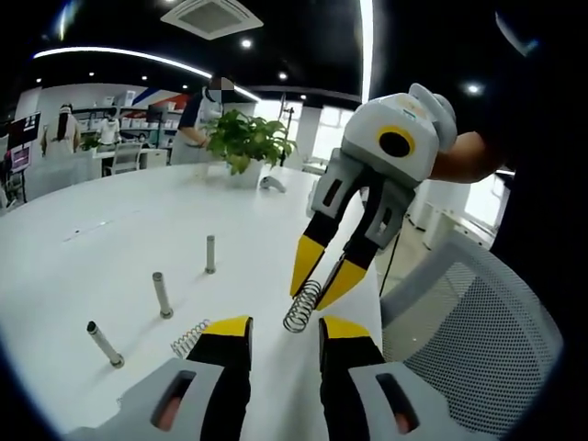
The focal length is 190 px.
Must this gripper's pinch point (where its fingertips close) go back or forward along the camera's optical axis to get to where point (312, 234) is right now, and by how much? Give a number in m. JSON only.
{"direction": "forward", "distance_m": 0.032}

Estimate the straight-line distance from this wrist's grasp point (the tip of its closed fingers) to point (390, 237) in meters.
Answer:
0.10

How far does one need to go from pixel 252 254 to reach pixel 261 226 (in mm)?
133

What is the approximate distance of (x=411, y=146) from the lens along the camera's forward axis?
0.10 m

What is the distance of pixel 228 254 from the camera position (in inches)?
12.60

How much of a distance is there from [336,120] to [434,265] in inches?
205.55

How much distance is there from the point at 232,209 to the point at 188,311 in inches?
14.38

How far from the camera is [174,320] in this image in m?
0.17

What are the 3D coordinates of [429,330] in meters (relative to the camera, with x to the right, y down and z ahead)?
(0.188, 0.138, 0.186)

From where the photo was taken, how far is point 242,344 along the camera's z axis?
75 millimetres

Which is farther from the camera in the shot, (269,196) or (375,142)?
(269,196)

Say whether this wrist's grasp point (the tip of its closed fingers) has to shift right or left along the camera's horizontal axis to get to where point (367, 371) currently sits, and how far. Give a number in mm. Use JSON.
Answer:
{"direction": "right", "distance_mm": 25}

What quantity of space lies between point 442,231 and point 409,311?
355.0cm

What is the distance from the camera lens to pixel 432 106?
9.4 cm

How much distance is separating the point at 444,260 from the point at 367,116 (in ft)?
0.77

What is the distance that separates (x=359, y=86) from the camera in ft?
10.65

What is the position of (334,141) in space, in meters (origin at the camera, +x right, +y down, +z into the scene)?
(1.146, -2.236, 4.598)

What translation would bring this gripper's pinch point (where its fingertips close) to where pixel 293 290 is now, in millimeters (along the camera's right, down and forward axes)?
(-1, -11, 27)

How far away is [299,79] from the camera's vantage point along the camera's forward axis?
3612 mm

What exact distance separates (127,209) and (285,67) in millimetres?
4509

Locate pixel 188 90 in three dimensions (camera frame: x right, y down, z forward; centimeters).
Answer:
(-283.9, -384.3, 385.2)

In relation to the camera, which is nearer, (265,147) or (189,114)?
(265,147)

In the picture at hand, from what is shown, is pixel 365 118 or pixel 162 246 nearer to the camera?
pixel 365 118

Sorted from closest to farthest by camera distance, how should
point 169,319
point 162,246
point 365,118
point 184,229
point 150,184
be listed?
point 365,118 < point 169,319 < point 162,246 < point 184,229 < point 150,184

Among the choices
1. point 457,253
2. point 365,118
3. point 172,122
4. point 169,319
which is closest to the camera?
point 365,118

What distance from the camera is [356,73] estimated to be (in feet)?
9.32

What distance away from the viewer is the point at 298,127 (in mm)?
4767
